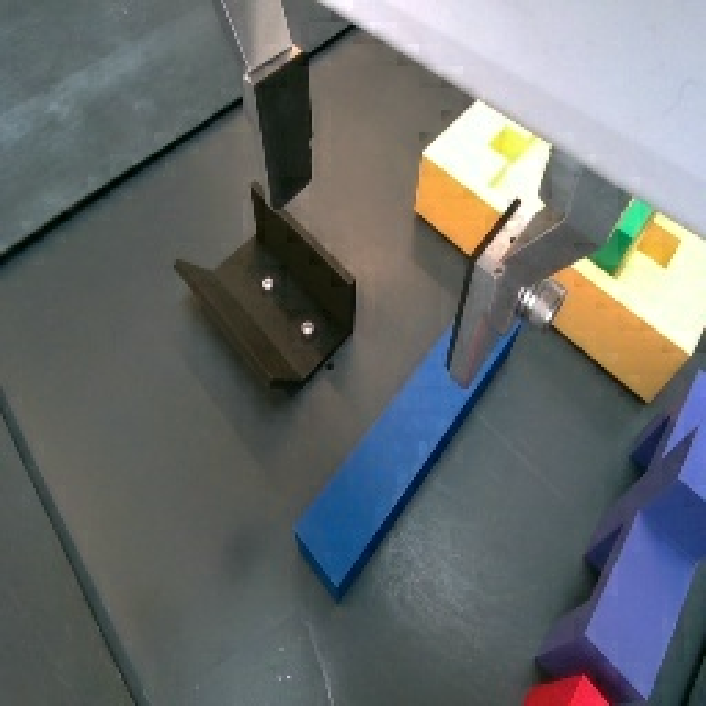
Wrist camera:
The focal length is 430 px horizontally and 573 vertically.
In camera coordinates, the fixture at x=271, y=299 has a depth of 364 millimeters.
Looking through the camera, the board at x=624, y=318 is about 306 millimeters away.
The distance separating the board at x=624, y=318 and the fixture at x=271, y=299 is roughly 270 millimeters.
In camera coordinates, the spot at x=161, y=62 has a depth of 451 millimeters.
In camera coordinates, the spot at x=329, y=310 has a depth of 356 millimeters.
In the real scene, the spot at x=161, y=62 and the spot at x=329, y=310 are separated by 290 millimeters, point to point.
The camera sees the spot at x=238, y=241 at a depth of 403 millimeters.
Seen from the camera, the spot at x=92, y=459 lies further off than the spot at x=679, y=558 by about 95 millimeters.
